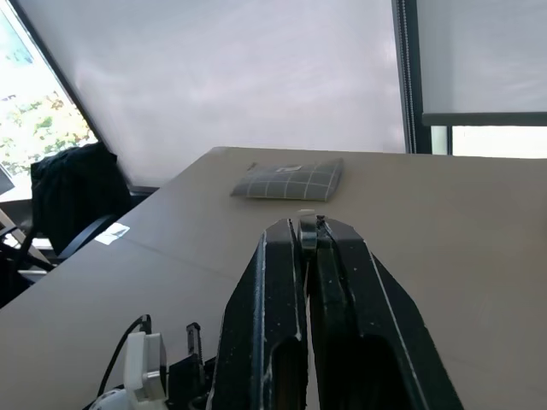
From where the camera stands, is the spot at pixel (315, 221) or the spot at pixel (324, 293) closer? Of the spot at pixel (324, 293) and the spot at pixel (315, 221), the one nearer the lens is the spot at pixel (324, 293).
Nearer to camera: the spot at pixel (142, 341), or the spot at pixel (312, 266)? Of the spot at pixel (142, 341) and the spot at pixel (312, 266), the one in front from the camera's view is the spot at pixel (312, 266).
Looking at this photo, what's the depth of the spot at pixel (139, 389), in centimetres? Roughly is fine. Seen from the camera, the spot at pixel (139, 389) lies at a depth of 27 cm.
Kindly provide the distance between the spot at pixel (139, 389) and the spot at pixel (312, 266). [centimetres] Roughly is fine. Straight-line distance, the spot at pixel (139, 389) to the spot at pixel (312, 266): 26 cm.
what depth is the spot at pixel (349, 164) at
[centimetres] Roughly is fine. The depth of the spot at pixel (349, 164) is 68 cm.
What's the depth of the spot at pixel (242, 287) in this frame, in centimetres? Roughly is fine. By my estimate, the spot at pixel (242, 287) is 7 cm from the camera.
